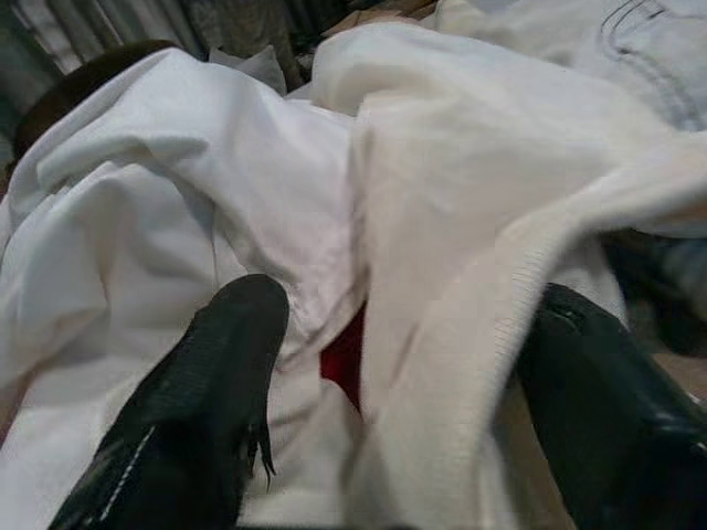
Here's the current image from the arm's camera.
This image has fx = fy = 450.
What margin of depth does the spot at pixel (487, 69) have over the spot at pixel (316, 510)? (Unit: cm) Answer: About 7.7 cm.
Is it the spot at pixel (529, 332) or the white garment at (189, 221) that's closer to the camera? Answer: The spot at pixel (529, 332).
How far into the scene is the spot at pixel (587, 194), counting from the camera? (Unit: cm) Answer: About 9.7 cm.
Which of the spot at pixel (177, 255) and the spot at pixel (494, 278) is at the greater distance from the camera? Answer: The spot at pixel (177, 255).
How far from the camera would you say the spot at pixel (29, 360) is? (Unit: cm) Answer: About 10.7 cm.
Based on this photo, what's the distance between the spot at pixel (177, 255) and the white garment at (189, 221)? (Unit: cm) Answer: About 1.0 cm.
